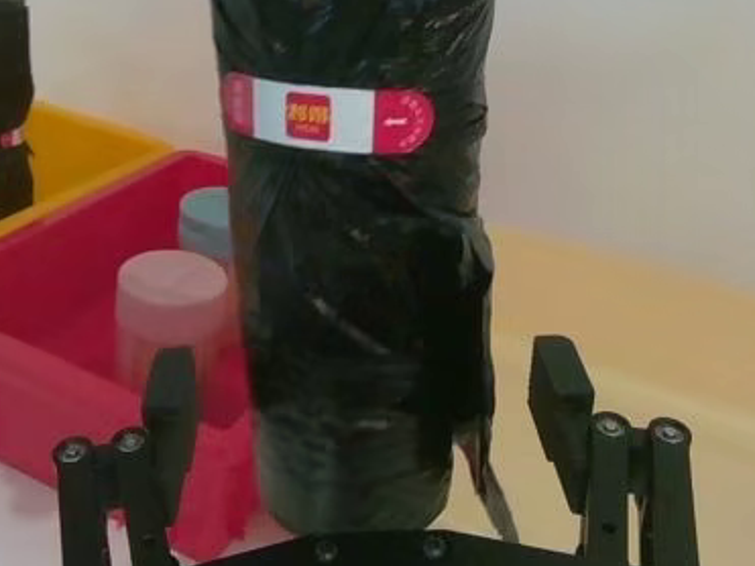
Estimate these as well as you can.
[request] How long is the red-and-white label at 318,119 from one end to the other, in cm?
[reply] 3.4 cm.
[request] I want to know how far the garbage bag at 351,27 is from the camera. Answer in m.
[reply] 0.119 m.
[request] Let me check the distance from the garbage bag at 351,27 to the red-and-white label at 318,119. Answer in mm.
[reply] 15 mm.
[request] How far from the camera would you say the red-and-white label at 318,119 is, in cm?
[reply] 12.5 cm.
